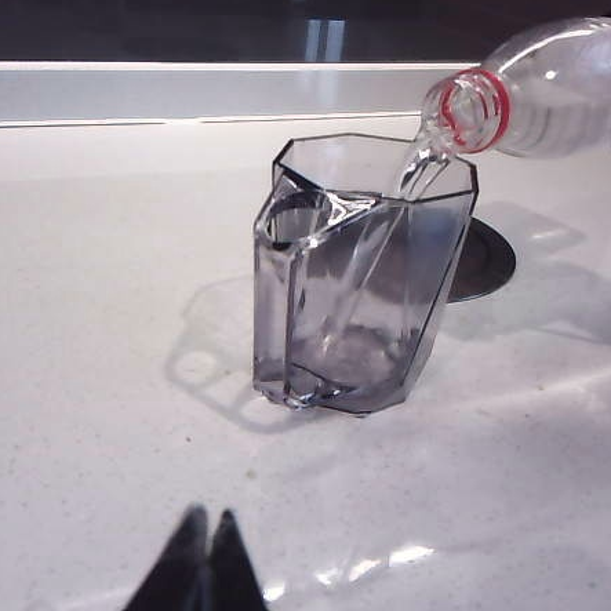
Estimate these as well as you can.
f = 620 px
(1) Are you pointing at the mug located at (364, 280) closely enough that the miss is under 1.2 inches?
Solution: Nope
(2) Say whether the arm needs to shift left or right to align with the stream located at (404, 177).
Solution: I'd say right.
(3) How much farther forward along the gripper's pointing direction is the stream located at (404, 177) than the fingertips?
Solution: 7.6 inches ahead.
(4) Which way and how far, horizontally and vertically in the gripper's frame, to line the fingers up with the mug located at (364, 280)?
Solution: Shift 1.6 inches to the right and 1.2 inches down.
